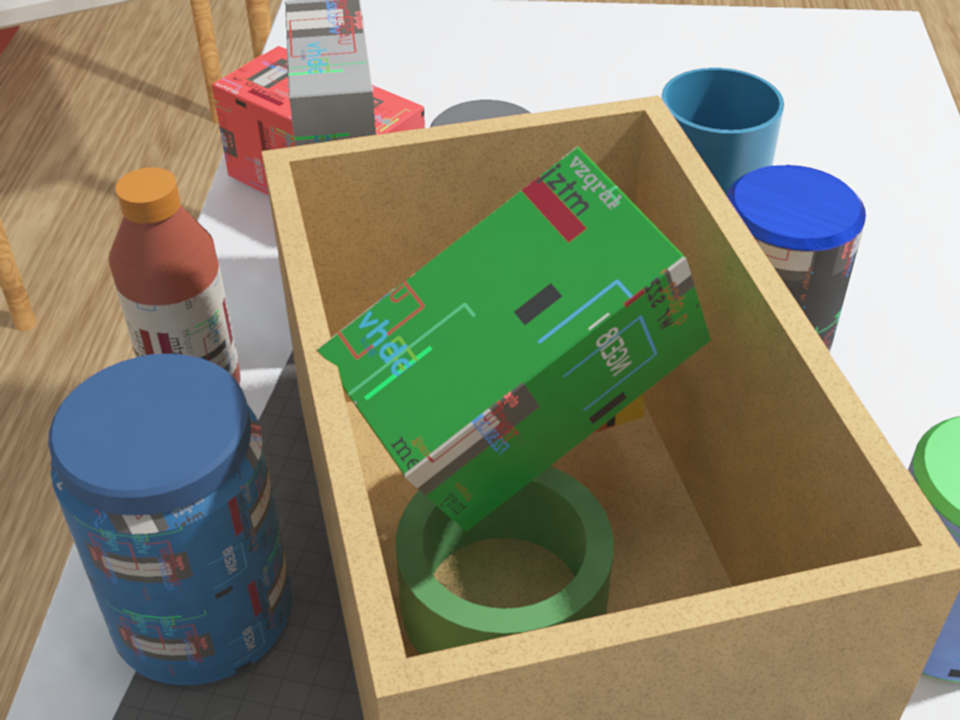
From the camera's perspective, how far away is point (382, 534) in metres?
0.623

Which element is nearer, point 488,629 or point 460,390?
point 460,390

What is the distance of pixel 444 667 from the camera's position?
0.376 meters

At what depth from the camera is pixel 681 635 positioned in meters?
0.388

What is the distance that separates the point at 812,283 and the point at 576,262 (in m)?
0.228

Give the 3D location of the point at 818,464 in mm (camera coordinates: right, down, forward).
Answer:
(133, 41, 478)

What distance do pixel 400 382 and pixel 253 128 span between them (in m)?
0.396

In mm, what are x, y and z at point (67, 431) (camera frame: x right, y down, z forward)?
(-167, 29, 492)

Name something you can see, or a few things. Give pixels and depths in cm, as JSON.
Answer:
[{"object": "bottle", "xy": [169, 274], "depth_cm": 62.3}]

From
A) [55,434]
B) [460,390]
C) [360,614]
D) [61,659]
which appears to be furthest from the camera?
[61,659]

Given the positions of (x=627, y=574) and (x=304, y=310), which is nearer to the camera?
(x=304, y=310)

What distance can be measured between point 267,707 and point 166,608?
7.6 centimetres

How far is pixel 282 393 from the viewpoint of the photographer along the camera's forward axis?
2.299ft

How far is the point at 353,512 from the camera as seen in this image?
1.380ft

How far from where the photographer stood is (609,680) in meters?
0.396

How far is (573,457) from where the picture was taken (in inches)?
25.99

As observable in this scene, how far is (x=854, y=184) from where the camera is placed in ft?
2.782

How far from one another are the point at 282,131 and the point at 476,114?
5.28 inches
